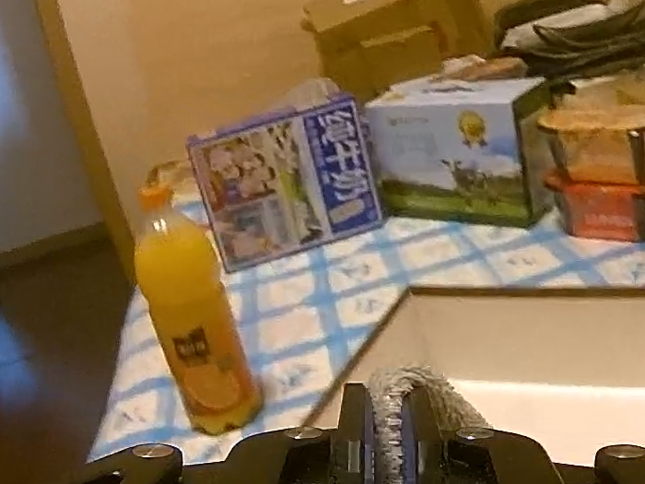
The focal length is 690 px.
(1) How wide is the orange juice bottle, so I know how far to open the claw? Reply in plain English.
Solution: 83 mm or so.
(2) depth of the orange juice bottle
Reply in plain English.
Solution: 667 mm, roughly.
